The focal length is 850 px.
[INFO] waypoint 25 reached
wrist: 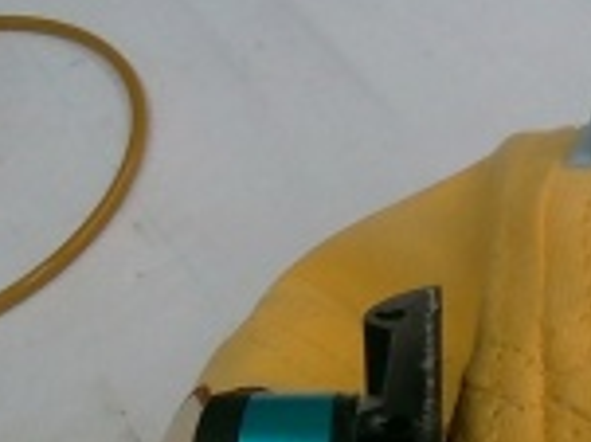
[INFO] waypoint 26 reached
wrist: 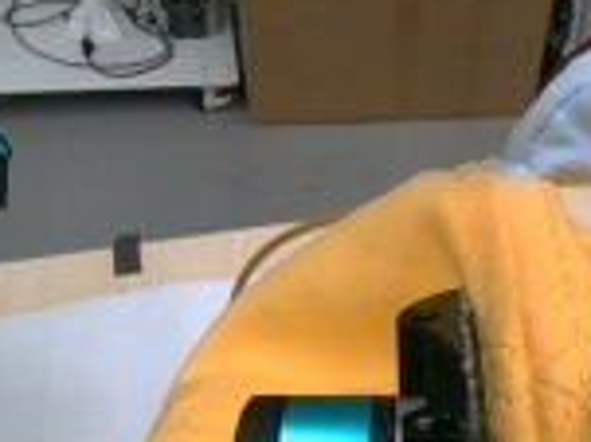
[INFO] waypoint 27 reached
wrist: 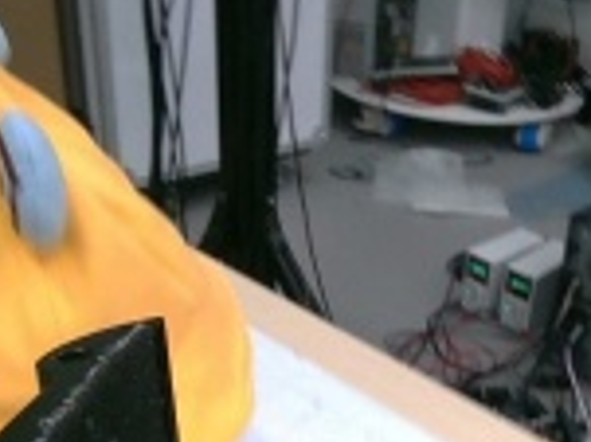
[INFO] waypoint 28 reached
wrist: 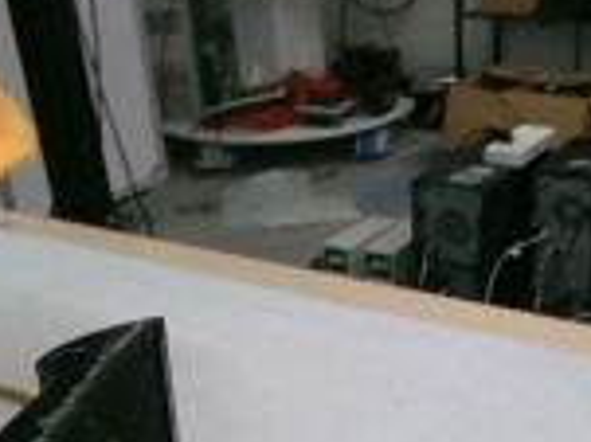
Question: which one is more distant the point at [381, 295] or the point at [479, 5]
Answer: point at [479, 5]

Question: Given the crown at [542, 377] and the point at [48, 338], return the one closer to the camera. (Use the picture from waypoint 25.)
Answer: crown at [542, 377]

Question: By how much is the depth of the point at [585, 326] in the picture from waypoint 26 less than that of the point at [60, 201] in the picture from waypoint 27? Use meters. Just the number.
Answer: 0.184

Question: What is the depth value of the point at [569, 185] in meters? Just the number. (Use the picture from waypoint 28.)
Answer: 1.776

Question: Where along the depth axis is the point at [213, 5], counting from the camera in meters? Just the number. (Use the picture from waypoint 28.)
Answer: 3.479

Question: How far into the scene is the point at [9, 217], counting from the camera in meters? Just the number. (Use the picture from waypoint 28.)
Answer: 0.846

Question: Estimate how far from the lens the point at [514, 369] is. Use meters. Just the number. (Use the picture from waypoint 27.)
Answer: 1.743

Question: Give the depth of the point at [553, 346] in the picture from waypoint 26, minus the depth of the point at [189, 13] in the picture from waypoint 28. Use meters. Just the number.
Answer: -3.234

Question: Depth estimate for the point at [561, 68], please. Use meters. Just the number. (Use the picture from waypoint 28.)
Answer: 3.363

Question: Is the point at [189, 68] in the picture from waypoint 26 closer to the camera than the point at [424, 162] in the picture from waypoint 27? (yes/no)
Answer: yes

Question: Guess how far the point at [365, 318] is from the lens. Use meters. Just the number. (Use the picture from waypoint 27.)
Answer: 1.995

